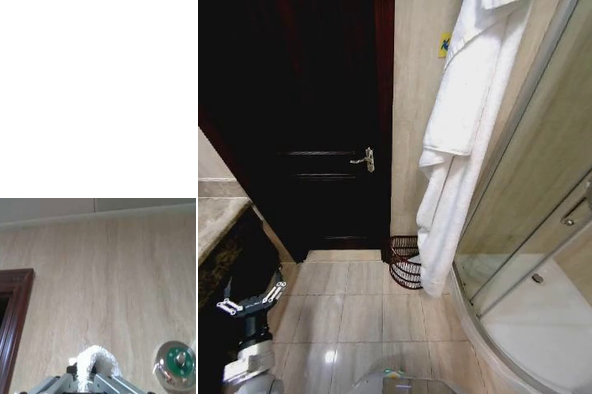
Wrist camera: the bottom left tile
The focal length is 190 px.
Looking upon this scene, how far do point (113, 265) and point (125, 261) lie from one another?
4.2cm

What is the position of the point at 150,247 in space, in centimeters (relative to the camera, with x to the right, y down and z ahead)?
(16.9, -12.0, 66.8)

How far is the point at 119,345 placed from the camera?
50.2cm

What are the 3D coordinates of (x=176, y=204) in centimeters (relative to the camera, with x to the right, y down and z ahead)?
(27.3, -24.2, 73.0)

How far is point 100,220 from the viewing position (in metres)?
0.75

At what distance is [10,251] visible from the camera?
0.70m

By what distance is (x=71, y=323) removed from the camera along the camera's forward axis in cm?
53.8

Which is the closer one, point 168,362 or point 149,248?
point 168,362

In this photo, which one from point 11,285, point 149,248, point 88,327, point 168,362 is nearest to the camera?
point 168,362

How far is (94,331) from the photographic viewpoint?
0.52m

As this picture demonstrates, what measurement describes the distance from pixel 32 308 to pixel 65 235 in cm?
26.8

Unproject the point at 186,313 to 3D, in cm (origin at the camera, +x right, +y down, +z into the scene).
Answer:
(23.3, 3.5, 54.3)

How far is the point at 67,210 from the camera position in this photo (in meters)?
0.74

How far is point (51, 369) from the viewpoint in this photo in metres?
0.47

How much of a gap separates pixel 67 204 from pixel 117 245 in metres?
0.23

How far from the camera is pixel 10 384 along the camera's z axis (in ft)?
1.48

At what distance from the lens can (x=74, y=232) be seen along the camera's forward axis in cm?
72.9

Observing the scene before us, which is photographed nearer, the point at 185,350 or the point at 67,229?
the point at 185,350

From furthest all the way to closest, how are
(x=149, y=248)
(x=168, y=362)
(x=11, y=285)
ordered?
(x=149, y=248) > (x=11, y=285) > (x=168, y=362)

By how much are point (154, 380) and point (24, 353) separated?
331mm

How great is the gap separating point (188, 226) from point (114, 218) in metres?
0.25

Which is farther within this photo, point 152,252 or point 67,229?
point 67,229

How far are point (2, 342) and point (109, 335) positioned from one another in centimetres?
29.6
